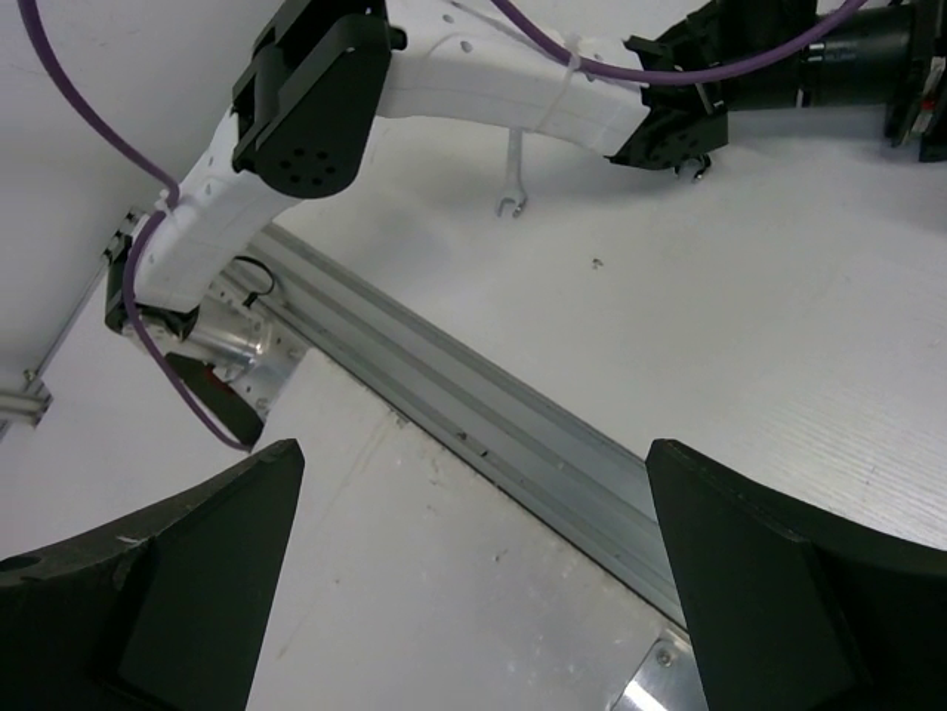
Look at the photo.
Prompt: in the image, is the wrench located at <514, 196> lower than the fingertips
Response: No.

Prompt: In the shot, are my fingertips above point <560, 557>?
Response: Yes.

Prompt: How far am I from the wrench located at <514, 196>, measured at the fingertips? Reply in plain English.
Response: Looks like 41.8 cm.

